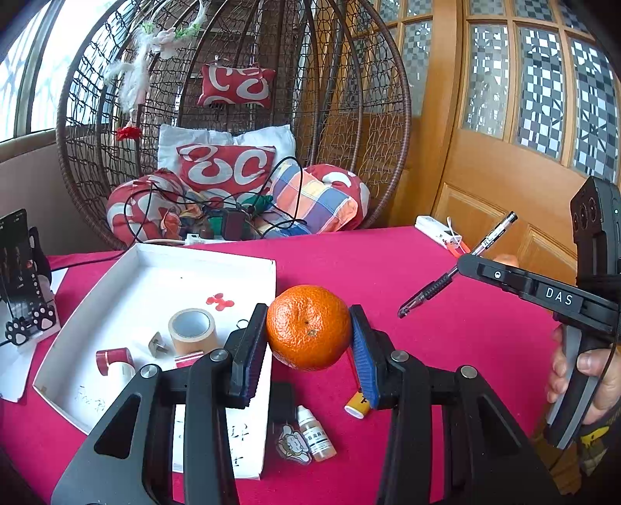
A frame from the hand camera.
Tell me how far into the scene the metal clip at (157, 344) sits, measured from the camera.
~21.6 centimeters

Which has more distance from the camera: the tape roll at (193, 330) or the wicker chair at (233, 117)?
the wicker chair

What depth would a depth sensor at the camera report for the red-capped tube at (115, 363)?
~15.9 centimeters

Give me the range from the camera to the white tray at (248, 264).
~36.2 centimeters

